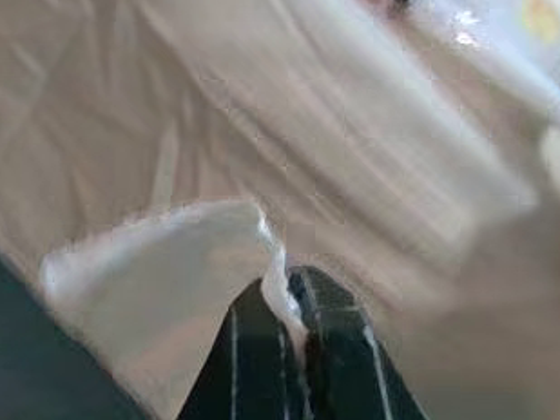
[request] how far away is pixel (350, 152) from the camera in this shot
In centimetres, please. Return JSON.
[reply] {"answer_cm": 32}
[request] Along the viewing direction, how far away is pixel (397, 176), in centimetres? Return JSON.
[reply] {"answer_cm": 32}
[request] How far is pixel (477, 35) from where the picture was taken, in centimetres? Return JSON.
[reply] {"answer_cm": 34}
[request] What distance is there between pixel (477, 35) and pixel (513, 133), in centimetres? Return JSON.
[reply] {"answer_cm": 5}
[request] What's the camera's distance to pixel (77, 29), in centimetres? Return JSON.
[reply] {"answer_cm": 33}
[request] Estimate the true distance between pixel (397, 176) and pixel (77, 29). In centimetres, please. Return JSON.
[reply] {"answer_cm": 16}
